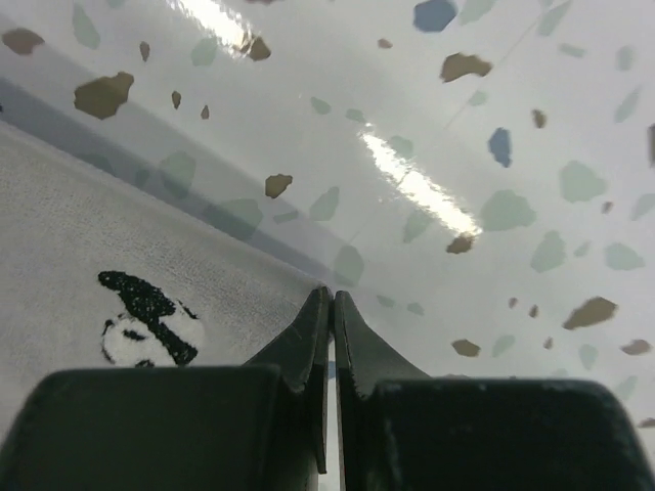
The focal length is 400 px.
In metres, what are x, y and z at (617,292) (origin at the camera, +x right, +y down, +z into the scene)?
(0.131, 0.019, 0.184)

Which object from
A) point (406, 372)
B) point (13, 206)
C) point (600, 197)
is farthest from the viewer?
point (600, 197)

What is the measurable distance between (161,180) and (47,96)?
5.1cm

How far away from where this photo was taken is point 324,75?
0.502 ft

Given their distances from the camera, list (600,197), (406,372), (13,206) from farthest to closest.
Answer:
(600,197) > (13,206) > (406,372)

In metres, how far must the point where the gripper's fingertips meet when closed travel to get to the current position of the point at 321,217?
0.04

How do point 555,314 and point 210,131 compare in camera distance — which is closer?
point 210,131

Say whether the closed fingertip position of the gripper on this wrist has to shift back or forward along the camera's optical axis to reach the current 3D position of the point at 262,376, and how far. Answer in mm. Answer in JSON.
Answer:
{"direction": "back", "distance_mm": 114}

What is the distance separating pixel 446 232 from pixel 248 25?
0.11 meters

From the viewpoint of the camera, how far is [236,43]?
0.488ft

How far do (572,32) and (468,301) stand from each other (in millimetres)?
115

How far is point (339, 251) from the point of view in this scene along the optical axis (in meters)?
0.17

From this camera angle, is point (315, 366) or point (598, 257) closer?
point (315, 366)

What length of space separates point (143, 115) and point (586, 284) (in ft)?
0.67

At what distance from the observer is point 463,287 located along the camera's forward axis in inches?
7.14

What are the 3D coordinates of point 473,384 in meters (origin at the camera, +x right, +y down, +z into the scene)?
(0.011, 0.011, 0.033)

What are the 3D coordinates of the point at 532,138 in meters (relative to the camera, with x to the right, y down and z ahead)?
(0.080, -0.046, 0.162)

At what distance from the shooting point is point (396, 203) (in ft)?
0.55

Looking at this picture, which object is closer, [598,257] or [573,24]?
[573,24]

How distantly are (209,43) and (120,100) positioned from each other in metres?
0.04

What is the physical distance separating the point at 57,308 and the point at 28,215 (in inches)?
1.39

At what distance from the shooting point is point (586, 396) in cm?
3.3

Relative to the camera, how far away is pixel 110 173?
161 millimetres

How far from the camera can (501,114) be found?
159mm

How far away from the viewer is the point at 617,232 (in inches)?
6.91

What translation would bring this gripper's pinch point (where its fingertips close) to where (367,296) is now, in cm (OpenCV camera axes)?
(1.6, 0.2, 3.2)

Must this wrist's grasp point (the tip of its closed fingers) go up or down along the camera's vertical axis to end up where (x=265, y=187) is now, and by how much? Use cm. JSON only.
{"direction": "up", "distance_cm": 4.4}
